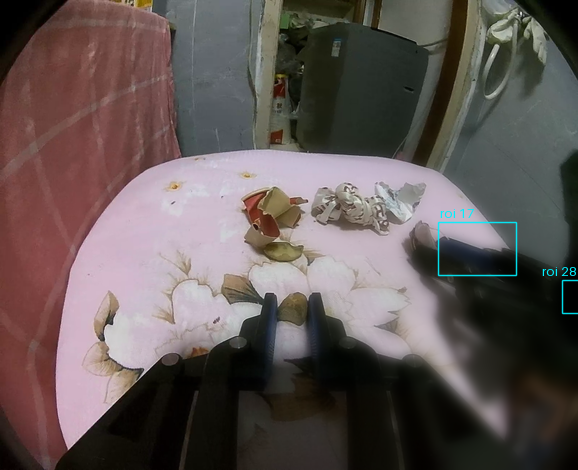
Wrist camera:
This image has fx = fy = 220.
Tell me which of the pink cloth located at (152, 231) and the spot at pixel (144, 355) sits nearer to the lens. It's the spot at pixel (144, 355).
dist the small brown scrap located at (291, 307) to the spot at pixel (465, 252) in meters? That's roughly 0.137 metres.
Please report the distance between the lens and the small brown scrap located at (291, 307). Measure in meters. Depth: 0.115 metres.
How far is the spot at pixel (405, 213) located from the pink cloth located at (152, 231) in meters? That's roughly 0.218 metres.
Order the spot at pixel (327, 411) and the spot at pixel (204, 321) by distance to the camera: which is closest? The spot at pixel (327, 411).
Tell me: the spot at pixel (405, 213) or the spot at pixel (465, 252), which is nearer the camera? The spot at pixel (465, 252) is closer.
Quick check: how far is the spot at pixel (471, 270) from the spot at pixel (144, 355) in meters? Estimated: 0.183 metres.
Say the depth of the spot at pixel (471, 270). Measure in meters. Around 0.096 metres.
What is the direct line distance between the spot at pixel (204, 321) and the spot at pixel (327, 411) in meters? The distance is about 0.074 metres.
